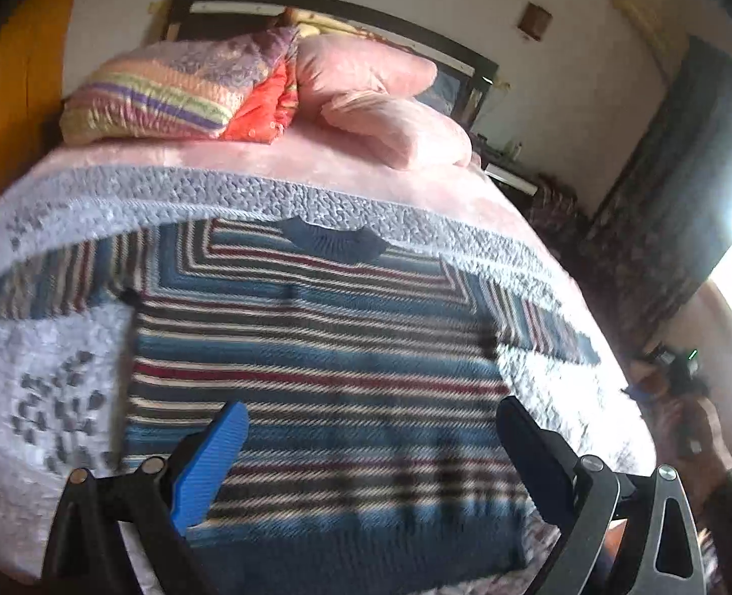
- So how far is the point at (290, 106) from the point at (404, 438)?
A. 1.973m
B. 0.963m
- B.
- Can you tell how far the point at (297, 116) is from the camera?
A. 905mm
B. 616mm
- A.
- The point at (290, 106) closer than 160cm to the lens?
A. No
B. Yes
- B.
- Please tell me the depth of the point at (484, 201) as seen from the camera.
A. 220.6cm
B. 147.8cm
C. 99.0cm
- C.
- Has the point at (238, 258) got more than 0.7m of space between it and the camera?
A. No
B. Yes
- A.
